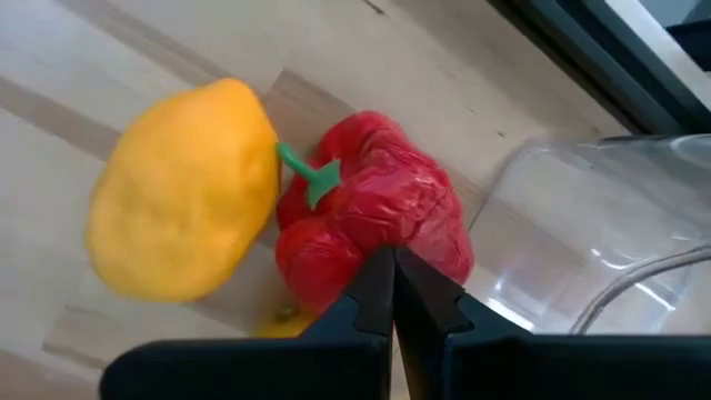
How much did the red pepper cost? Can't tell from the photo.
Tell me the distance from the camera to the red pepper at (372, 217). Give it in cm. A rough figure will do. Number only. 11
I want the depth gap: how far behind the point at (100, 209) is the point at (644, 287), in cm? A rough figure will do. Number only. 10
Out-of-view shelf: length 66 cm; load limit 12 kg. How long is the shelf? The shelf is 66 cm long.
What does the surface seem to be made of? Wood, by its look.
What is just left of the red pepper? A rounded yellow object is next to it on the left.
